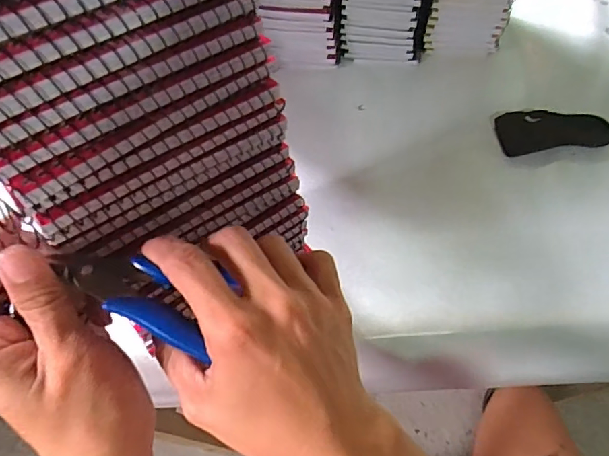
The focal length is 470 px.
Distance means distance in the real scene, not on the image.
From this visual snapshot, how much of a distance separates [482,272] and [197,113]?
27.6cm

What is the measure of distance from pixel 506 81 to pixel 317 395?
1.558ft

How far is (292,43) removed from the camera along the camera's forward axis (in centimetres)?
53.5

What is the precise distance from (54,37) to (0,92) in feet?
0.08

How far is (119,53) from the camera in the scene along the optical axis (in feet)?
0.61

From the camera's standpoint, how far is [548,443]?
46.8cm

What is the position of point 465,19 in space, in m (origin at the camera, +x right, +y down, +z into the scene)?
(0.186, -0.241, 0.526)

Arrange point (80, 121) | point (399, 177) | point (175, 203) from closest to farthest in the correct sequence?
1. point (80, 121)
2. point (175, 203)
3. point (399, 177)

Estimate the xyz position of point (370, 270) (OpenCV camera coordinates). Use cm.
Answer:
(5.6, 3.6, 39.4)

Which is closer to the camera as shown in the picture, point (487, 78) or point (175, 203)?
point (175, 203)

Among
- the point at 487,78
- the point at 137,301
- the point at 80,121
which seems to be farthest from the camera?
the point at 487,78

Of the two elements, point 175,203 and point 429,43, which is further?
point 429,43

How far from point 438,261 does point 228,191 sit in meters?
0.21

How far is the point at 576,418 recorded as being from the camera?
40.98 inches

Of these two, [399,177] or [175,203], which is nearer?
[175,203]

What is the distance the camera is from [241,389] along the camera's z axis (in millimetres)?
193

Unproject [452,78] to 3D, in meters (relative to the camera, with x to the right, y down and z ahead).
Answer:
(0.178, -0.180, 0.549)

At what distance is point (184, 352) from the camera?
221mm

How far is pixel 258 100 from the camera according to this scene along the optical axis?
9.41 inches

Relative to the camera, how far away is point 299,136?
491mm

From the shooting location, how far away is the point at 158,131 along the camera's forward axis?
213mm

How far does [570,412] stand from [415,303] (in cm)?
93.1

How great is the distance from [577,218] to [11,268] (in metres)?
0.43
